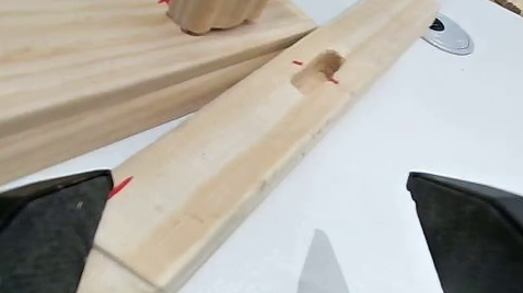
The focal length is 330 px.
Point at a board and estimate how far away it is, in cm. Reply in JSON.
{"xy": [188, 189], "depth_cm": 10.5}
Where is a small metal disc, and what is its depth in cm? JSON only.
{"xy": [446, 36], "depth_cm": 25.0}
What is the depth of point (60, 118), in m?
0.108
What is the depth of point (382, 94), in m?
0.193
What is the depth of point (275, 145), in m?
0.123
